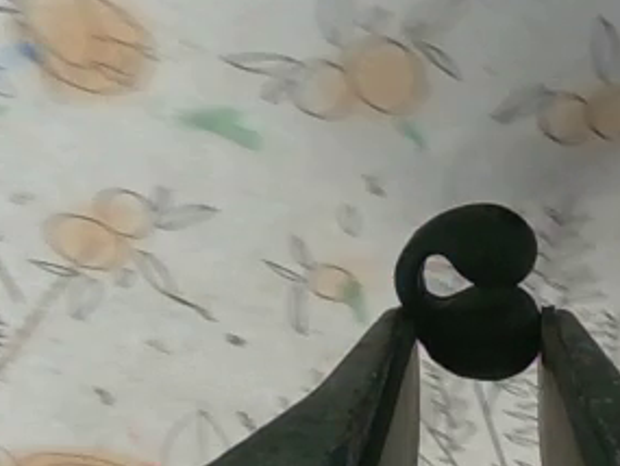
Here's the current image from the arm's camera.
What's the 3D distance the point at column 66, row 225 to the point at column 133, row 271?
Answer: 1.4 cm
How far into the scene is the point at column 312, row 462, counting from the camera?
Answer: 8.7 cm
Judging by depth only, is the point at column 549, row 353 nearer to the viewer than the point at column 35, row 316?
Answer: Yes
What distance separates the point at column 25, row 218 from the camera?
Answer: 16.8 cm
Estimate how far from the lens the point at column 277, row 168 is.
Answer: 15.6 cm
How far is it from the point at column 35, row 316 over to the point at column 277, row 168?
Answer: 5.7 cm
